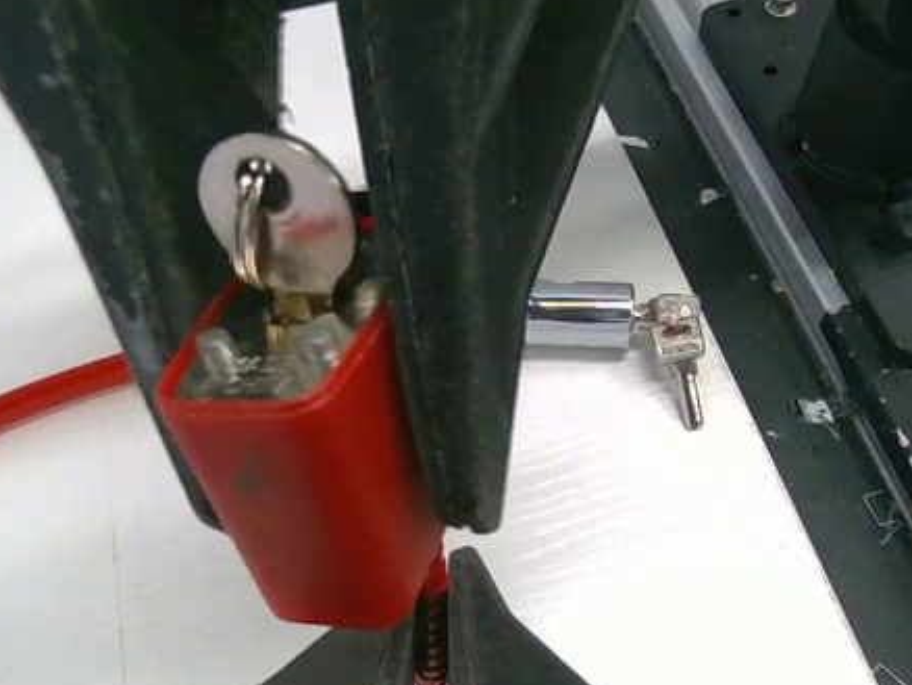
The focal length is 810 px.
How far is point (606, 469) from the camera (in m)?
0.29
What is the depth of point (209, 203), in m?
0.07
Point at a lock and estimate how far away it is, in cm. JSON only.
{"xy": [282, 398], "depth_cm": 6.7}
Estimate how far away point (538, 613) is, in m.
0.27
